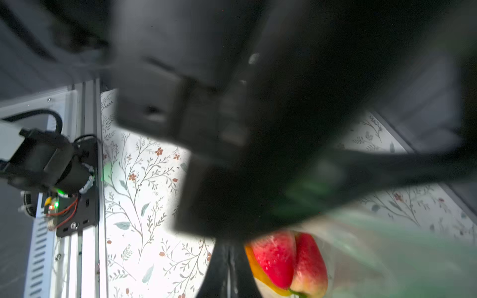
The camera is 0.368 m above the tabletop.
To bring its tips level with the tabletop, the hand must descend 0.261 m.
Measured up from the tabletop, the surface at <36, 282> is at 0.000 m.
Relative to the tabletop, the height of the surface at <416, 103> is 0.060 m.
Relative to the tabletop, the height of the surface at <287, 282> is 0.112 m.
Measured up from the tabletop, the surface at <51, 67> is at 0.057 m.
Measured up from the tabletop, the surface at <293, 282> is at 0.106 m.
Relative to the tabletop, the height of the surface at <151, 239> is 0.000 m.
